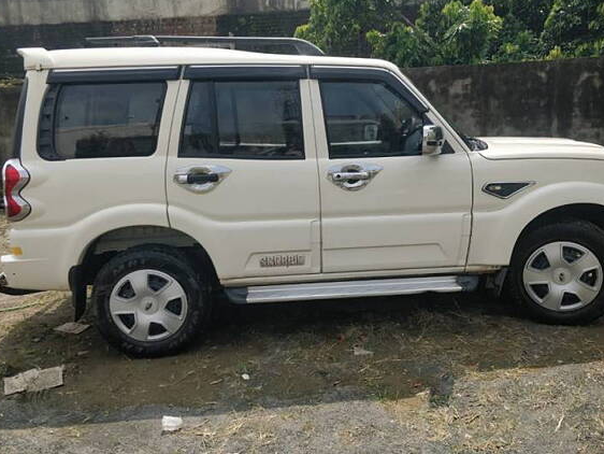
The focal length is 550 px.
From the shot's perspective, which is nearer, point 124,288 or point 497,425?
point 497,425

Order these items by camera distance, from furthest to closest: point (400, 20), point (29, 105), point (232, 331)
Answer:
point (400, 20) > point (232, 331) > point (29, 105)

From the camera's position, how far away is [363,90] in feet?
12.3

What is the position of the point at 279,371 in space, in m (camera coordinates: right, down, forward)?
(-0.14, 0.93, 3.56)

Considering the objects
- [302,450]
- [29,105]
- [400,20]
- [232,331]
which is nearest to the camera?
[302,450]

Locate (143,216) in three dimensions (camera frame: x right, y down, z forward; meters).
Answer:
(-1.01, -0.07, 3.55)

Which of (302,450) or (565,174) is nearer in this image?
(302,450)

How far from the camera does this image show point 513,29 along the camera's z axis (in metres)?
10.6

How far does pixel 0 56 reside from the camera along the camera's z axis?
1137 centimetres

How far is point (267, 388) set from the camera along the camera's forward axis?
3369 mm

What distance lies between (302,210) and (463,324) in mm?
1525

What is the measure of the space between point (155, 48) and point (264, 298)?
1844mm

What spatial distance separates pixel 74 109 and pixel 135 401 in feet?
6.11

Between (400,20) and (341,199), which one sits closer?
(341,199)

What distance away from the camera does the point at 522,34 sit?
33.1 ft

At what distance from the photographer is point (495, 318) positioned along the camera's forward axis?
163 inches

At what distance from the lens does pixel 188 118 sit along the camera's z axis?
11.8ft

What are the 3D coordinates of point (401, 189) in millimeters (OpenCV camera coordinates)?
(666, -248, 3688)

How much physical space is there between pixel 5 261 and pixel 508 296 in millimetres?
3511

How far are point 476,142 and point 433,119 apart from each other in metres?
0.63

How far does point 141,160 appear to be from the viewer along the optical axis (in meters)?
3.55

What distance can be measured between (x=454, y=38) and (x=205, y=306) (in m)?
7.47

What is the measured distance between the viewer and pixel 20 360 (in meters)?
3.88
